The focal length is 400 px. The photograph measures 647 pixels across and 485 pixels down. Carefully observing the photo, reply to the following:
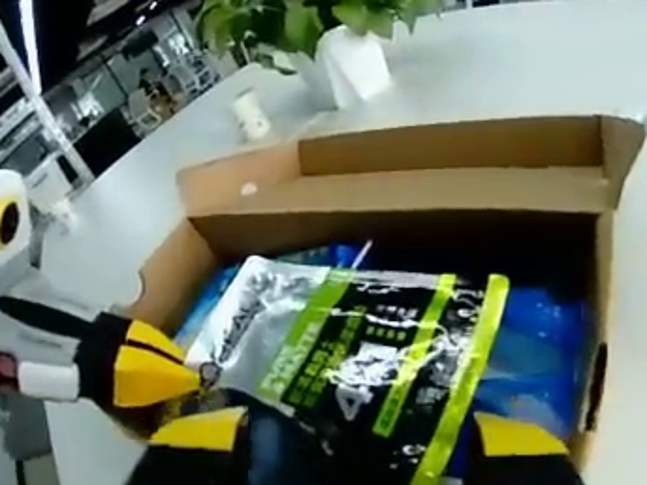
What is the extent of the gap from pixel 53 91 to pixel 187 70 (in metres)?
2.34

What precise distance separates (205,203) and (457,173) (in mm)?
207

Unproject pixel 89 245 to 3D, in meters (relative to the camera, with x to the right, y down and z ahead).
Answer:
(-0.497, 0.009, 0.736)

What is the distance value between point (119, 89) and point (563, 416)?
659.6 cm

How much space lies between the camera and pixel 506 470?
0.07 meters

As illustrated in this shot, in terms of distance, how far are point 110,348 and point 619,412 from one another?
0.26 metres

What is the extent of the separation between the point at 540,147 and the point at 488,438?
0.837 ft

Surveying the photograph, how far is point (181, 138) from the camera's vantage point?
3.455 ft

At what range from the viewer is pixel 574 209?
0.14 m

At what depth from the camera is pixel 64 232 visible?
98.5cm

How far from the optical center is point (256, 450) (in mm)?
147

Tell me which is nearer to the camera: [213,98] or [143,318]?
[143,318]

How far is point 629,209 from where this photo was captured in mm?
221

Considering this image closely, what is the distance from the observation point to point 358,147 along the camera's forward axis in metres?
0.37

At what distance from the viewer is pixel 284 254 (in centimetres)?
26.6

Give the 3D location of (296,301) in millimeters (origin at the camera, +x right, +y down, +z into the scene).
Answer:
(-14, 30, 196)

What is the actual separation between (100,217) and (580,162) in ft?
3.15

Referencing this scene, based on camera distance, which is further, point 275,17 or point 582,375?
point 275,17

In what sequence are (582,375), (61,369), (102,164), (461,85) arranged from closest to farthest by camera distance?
(582,375) → (61,369) → (461,85) → (102,164)

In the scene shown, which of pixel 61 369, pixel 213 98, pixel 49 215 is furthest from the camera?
pixel 49 215

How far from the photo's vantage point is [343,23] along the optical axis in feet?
1.50

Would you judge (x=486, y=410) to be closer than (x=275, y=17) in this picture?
Yes

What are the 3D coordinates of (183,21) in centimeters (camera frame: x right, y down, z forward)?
(-228.0, -344.6, 527.9)
